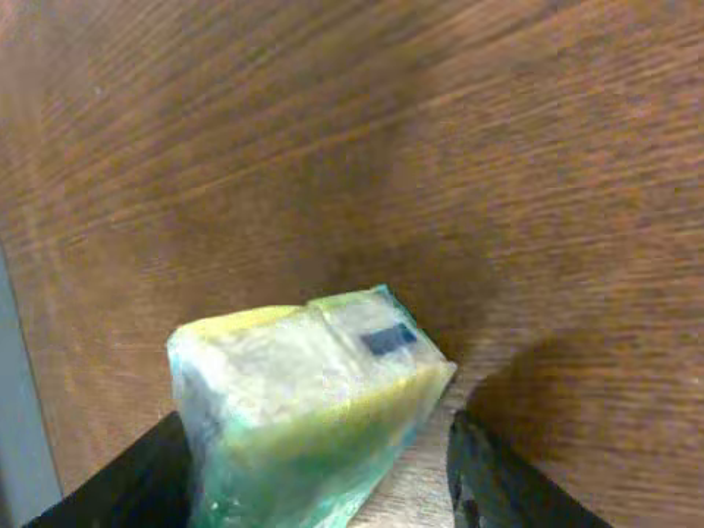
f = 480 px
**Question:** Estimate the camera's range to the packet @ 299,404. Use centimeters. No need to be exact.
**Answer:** About 7 cm.

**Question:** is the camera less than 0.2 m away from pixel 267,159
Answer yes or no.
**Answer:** Yes

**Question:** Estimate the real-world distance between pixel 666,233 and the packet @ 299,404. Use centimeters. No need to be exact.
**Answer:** I get 6 cm.

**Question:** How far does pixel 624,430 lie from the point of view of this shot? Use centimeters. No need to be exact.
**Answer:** I'd estimate 8 cm.

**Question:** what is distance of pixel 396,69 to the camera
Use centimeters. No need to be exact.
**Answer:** It's about 10 cm away.

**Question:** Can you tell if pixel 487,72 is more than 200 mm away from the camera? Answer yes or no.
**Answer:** No

